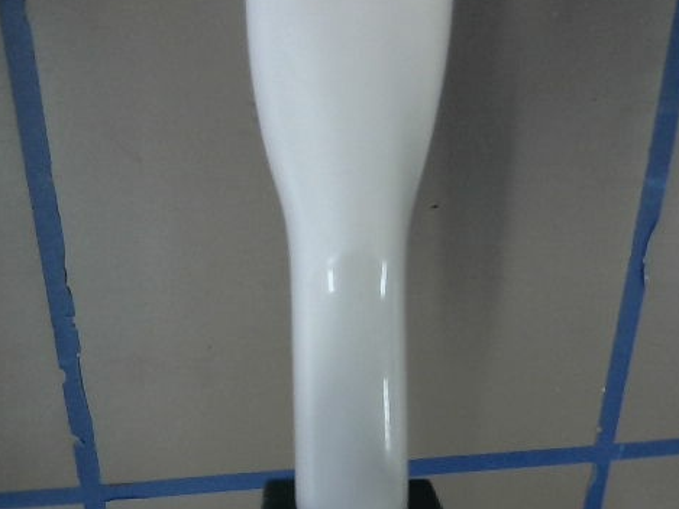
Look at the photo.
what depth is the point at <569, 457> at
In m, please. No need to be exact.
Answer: The camera is separated from the point at <569, 457> by 0.33 m.
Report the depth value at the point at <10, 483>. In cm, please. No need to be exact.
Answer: From the lens, the point at <10, 483> is about 29 cm away.
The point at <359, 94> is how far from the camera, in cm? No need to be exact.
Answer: The point at <359, 94> sits 13 cm from the camera.
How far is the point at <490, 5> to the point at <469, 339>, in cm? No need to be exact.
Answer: distance from the point at <490, 5> to the point at <469, 339> is roughly 14 cm
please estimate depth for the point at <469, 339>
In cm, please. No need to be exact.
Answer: From the viewpoint of this photo, the point at <469, 339> is 30 cm away.
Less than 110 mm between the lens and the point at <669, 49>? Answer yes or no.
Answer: no
